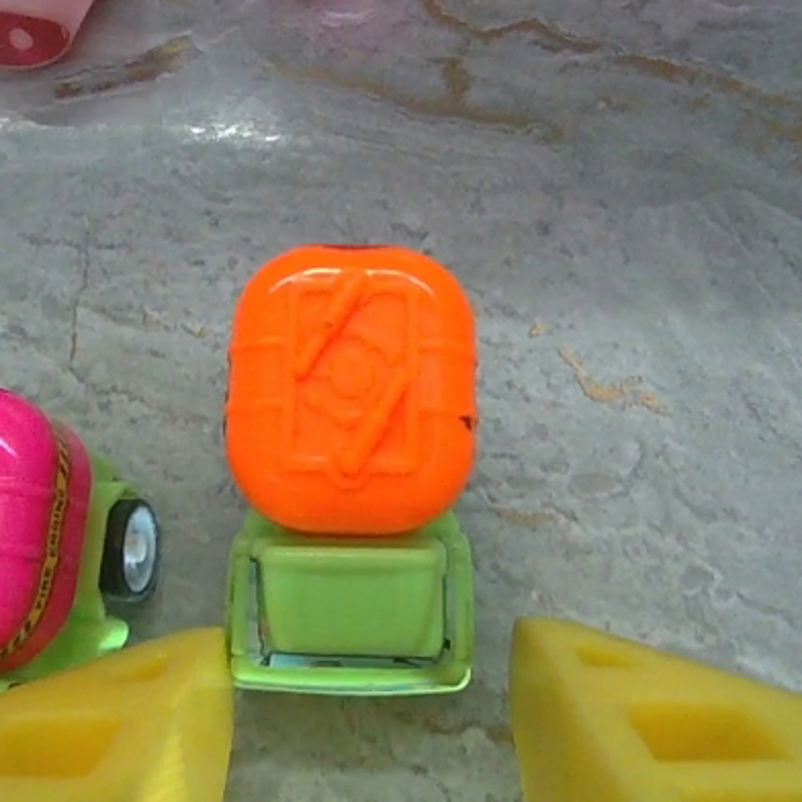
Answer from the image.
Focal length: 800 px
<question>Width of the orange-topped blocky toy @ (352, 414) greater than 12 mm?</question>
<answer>Yes</answer>
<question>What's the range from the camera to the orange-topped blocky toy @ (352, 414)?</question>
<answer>7.7 cm</answer>
